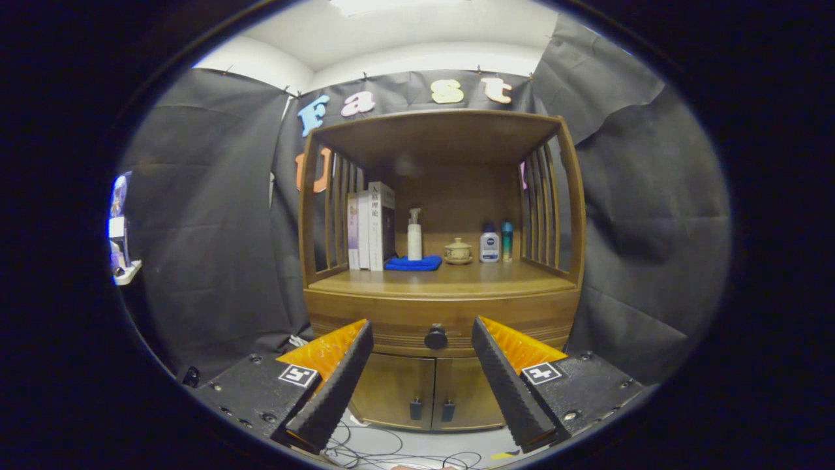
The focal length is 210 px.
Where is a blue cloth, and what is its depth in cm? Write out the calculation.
Location: (398, 263)
Edge pixels: (387, 263), (440, 263)
Size in pixels = 440 - 387 = 53 px
Actual size ~ 14.4 cm
Depth = focal length * actual size / size in pixels = 210 * 14.4 / 53 = 57.1 cm
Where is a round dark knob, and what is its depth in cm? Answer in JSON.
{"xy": [436, 337], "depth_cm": 29.2}
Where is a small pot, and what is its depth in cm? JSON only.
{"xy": [456, 250], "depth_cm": 60.2}
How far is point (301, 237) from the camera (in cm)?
36.0
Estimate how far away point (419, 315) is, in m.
0.33
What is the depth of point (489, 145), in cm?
47.9
